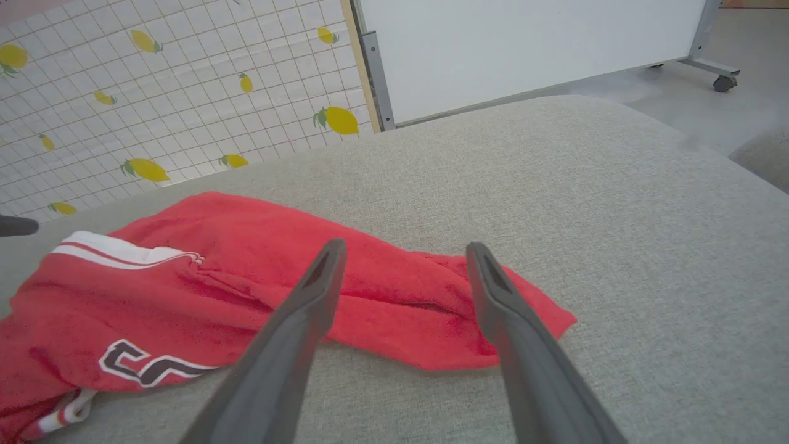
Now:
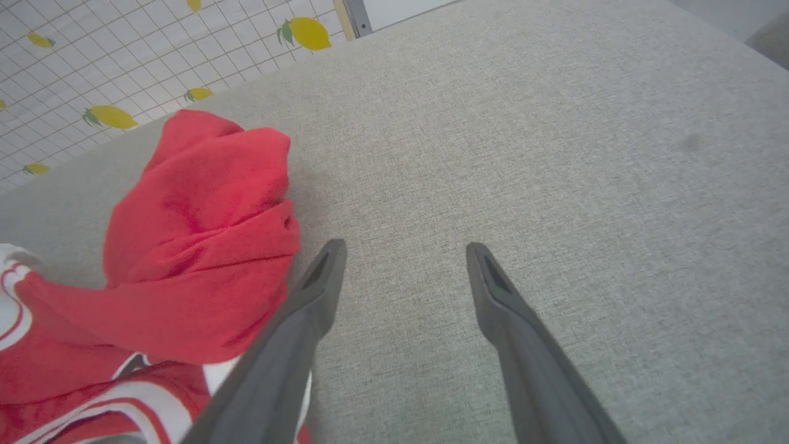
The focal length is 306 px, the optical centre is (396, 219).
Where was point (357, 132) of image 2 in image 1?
[391, 206]
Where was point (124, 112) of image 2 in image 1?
[159, 167]
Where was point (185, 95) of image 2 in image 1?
[220, 159]
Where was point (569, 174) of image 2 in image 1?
[584, 258]
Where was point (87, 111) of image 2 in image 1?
[126, 162]
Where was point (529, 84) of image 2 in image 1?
[543, 179]
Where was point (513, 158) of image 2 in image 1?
[533, 241]
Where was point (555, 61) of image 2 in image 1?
[565, 163]
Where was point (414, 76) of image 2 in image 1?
[442, 165]
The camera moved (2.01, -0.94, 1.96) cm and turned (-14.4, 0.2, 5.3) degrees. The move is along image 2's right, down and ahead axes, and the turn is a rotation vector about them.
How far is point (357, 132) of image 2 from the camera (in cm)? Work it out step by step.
Same point in image 1: (391, 206)
Lens distortion: small
Without the rotation = (391, 206) rotated by (14.4, -0.2, -5.3) degrees = (385, 127)
Parallax in x = 385 - 357 = 28 px
Pixels from centre = 385 - 396 = -11 px
Depth = (focal length · move right - pixels from centre · move ahead) / parallax = (306 · 2.01 - (-11) · 1.96) / 28 = (615.06 - (-21.56)) / 28 = 636.62 / 28 = 22.7 cm
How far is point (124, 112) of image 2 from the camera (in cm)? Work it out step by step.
Same point in image 1: (159, 167)
Lens distortion: too large to triangulate
Depth ≈ 79.0 cm
